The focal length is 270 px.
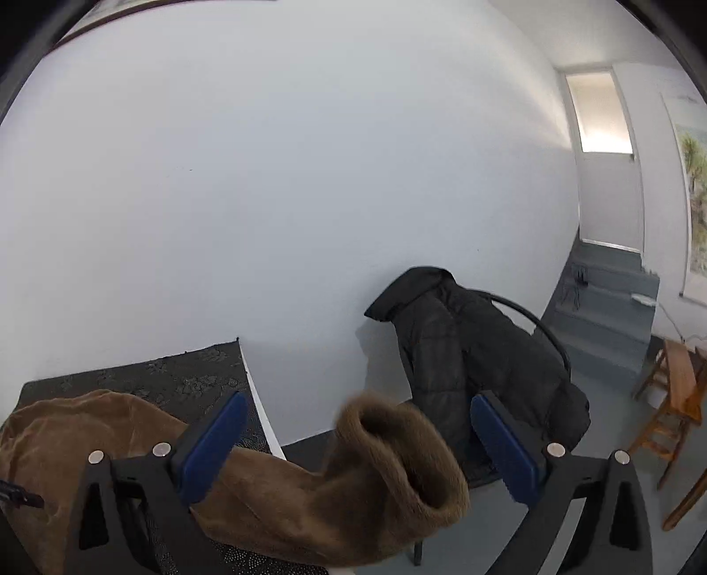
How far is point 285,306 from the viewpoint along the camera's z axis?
729mm

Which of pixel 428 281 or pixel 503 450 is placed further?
pixel 428 281

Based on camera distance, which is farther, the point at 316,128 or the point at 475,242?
the point at 475,242

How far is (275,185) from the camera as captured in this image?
62.8 centimetres

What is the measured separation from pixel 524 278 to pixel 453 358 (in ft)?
3.01

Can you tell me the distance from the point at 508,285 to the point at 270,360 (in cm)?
107.4

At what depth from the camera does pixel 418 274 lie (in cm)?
77.6

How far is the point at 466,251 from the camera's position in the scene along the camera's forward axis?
961 mm

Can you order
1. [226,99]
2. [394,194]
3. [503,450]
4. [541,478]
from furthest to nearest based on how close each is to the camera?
1. [394,194]
2. [226,99]
3. [503,450]
4. [541,478]

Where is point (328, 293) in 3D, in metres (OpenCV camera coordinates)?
(-0.082, -0.037, 0.774)

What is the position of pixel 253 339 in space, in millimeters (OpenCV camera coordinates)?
(-288, 93, 711)

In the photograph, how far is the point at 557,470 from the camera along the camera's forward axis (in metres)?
0.05

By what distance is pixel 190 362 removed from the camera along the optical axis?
561 millimetres

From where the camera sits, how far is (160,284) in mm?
566

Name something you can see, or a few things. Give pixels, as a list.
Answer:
- black jacket (469, 354)

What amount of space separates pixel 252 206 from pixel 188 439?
66.3 cm

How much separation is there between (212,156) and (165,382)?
0.55m

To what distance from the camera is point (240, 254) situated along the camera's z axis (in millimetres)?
644
